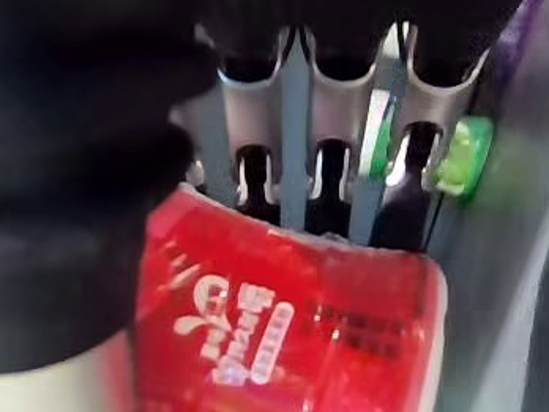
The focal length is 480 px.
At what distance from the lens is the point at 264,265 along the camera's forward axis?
9.4 centimetres

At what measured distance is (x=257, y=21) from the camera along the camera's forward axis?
0.099 metres

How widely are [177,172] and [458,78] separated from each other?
82 millimetres

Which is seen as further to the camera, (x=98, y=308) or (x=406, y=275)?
(x=406, y=275)

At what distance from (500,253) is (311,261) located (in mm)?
106

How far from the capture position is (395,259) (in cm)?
9.9

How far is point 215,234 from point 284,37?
0.054m

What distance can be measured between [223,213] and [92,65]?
0.057 metres

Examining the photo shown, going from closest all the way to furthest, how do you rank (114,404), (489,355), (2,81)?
(2,81) < (114,404) < (489,355)

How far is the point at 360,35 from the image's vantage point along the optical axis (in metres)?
0.085

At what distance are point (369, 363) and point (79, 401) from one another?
0.050 m

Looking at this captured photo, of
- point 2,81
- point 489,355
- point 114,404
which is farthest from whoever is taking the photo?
point 489,355

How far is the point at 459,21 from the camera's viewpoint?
8.4 cm

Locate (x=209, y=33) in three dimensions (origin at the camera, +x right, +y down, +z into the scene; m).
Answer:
(-0.014, -0.035, 0.102)

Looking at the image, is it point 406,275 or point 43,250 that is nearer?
point 43,250

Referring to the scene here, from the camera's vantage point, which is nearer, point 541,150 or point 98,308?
point 98,308

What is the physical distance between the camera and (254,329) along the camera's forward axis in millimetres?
89

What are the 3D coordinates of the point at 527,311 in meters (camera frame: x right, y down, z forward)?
(0.069, 0.029, 0.130)

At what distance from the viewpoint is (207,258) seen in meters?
0.094

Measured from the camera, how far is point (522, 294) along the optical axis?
0.138 m

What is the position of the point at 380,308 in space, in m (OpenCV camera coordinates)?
(0.020, 0.019, 0.090)

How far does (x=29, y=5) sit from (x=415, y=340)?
0.077m

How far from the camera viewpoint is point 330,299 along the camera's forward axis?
0.091 m
